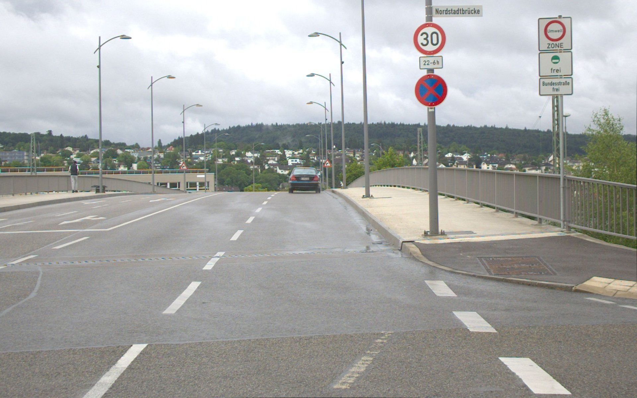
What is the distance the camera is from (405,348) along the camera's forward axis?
9.99m

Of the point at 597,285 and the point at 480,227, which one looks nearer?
the point at 597,285

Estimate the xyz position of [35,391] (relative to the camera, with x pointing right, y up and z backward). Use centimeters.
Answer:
(-197, -137, -797)

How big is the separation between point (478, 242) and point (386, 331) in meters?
8.59

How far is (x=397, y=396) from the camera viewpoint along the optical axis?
310 inches

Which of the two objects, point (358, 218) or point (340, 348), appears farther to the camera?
point (358, 218)

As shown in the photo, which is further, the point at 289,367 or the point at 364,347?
the point at 364,347

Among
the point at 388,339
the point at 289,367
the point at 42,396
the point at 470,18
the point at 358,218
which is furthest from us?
the point at 358,218

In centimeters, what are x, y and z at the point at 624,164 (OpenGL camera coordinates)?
(1043, 104, -3846)

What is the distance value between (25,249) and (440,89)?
810cm

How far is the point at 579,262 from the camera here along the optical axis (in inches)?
673

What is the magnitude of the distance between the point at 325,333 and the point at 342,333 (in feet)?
0.51

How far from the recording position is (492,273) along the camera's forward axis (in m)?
16.3

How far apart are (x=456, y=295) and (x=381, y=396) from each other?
6.42 m

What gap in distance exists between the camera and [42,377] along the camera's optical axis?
8470 mm

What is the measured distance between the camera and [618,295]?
1468cm

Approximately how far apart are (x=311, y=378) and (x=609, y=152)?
32.0 metres

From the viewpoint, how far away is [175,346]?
391 inches

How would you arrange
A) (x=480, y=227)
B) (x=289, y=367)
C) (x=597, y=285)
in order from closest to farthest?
(x=289, y=367)
(x=597, y=285)
(x=480, y=227)

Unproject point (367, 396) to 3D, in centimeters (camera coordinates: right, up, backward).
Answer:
(35, -137, -781)

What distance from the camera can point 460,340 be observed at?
1051cm

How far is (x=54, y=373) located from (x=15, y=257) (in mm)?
10952

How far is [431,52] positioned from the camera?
20.1 meters
